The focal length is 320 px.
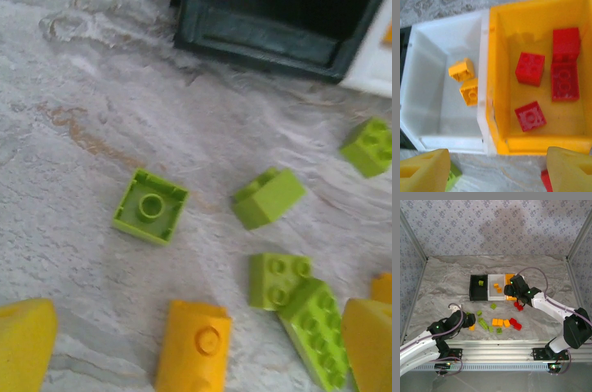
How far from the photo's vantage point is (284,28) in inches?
7.83

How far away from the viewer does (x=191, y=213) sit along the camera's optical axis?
198 millimetres

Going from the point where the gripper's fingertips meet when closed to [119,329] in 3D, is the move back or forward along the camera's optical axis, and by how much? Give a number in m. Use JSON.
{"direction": "forward", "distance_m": 0.078}

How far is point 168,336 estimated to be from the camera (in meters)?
0.165

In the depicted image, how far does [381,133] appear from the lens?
23.1 cm

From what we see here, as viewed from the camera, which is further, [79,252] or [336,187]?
[336,187]

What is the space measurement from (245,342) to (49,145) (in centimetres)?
16.2

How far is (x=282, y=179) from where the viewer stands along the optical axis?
0.186 meters

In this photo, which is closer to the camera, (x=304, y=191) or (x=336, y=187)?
(x=304, y=191)

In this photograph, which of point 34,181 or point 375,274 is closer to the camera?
point 34,181

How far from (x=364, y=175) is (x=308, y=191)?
0.174ft

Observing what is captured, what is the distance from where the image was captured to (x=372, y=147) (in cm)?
22.8

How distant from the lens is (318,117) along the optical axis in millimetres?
246

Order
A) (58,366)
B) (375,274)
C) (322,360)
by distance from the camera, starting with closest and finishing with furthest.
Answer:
1. (58,366)
2. (322,360)
3. (375,274)

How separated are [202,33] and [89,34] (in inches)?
2.99

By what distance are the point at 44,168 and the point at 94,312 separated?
0.275 feet

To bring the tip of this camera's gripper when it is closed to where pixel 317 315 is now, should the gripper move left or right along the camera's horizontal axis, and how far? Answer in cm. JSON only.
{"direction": "right", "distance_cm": 6.5}

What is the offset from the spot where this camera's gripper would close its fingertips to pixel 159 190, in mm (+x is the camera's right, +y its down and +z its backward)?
(-21, -39, -86)

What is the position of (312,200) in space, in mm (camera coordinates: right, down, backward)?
(82, 3, -226)

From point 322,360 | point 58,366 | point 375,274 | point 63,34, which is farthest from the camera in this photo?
point 375,274

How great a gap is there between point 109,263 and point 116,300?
0.020 meters

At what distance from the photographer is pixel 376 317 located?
76 mm

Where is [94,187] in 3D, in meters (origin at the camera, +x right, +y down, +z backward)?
(-0.059, -0.005, -0.185)

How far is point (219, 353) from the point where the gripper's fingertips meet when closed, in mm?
76

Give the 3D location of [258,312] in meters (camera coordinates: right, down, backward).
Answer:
(0.038, 0.072, -0.195)

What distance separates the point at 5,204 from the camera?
0.554ft
